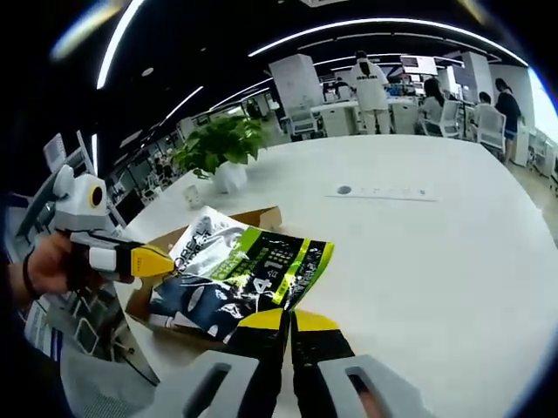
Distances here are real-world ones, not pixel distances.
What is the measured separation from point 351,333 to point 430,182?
43.8 centimetres

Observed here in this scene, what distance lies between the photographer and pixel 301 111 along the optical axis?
285.1 centimetres

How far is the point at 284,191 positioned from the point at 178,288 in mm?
469

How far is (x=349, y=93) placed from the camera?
3905 millimetres

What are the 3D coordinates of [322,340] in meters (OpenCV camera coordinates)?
(0.015, 0.053, 0.072)

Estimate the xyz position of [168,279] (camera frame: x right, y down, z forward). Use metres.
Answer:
(-0.121, 0.056, 0.152)

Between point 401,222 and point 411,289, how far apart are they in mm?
154

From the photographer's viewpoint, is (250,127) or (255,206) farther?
(250,127)

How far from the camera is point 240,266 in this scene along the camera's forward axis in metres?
0.16

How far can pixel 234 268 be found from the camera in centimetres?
15.5

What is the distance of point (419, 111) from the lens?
73.52 inches

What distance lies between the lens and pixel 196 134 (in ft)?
1.69

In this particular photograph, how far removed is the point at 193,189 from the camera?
2.344 ft

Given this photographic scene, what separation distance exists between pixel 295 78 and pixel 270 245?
221.30 inches

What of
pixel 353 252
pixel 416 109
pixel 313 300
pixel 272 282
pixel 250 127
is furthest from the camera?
pixel 416 109

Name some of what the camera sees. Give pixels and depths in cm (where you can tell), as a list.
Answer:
- flush cable port (343,190)
- long white table (454,261)
- potted plant (218,152): 58.2 cm

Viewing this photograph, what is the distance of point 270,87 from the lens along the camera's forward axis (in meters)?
4.44

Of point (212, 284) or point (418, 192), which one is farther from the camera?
point (418, 192)
